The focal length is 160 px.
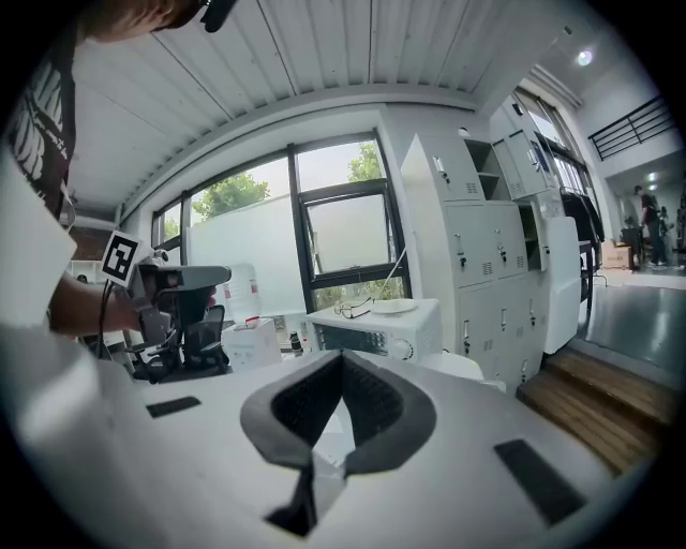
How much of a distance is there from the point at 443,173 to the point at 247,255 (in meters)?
1.797

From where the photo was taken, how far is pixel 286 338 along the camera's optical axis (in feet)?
5.135

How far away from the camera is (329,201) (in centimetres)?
150.5

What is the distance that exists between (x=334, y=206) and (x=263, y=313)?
132.1 cm

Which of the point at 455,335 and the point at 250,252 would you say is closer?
the point at 455,335

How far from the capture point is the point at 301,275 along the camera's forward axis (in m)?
1.440

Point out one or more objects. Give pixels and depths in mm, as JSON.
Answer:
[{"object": "oven", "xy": [376, 330], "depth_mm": 383}]

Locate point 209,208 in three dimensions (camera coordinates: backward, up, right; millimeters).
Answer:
(-1624, 791, -1667)

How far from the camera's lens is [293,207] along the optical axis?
4.742 feet

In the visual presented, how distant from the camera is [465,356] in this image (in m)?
0.692

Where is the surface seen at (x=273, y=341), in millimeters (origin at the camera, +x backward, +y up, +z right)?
(-1137, -540, -526)

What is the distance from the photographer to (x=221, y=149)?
123.6cm

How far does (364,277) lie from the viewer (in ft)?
4.715

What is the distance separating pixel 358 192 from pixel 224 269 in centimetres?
148.3

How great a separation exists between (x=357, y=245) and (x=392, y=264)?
1.388ft

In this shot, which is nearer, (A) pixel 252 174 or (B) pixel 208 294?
(B) pixel 208 294

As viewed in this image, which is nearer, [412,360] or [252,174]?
[412,360]

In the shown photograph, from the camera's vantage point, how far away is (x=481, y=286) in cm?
69.6
